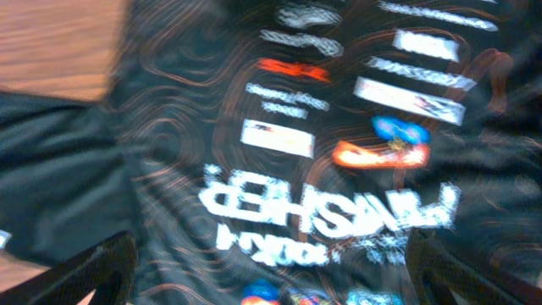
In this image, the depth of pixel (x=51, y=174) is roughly 12 in.
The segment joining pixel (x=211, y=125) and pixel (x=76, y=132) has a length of 6 in.
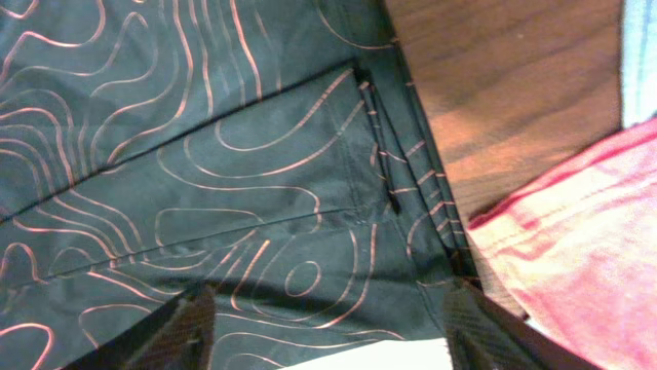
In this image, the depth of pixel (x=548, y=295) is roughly 7 in.
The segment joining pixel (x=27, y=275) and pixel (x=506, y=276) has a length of 13 in.
